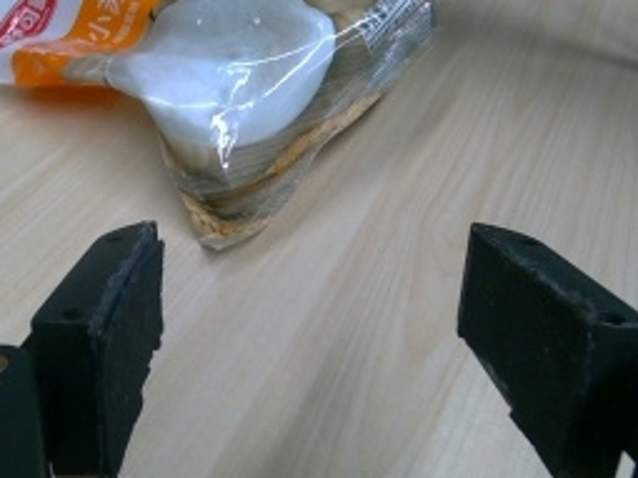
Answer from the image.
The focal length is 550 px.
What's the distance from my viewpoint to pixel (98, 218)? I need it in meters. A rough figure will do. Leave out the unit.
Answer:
0.19
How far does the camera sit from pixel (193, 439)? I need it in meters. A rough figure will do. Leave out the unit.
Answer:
0.15
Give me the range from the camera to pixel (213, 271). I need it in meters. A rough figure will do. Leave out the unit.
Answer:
0.19
